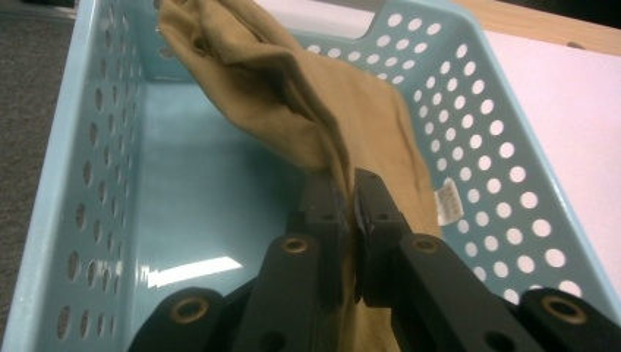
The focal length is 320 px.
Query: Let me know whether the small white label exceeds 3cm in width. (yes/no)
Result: No
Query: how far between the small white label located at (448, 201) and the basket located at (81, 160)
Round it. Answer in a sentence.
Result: A string stretched from the small white label to the basket would measure 20cm.
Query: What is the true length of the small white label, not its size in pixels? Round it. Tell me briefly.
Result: The estimated length of the small white label is 3cm.
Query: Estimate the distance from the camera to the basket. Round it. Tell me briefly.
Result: The distance between the lens and the basket is 10cm.
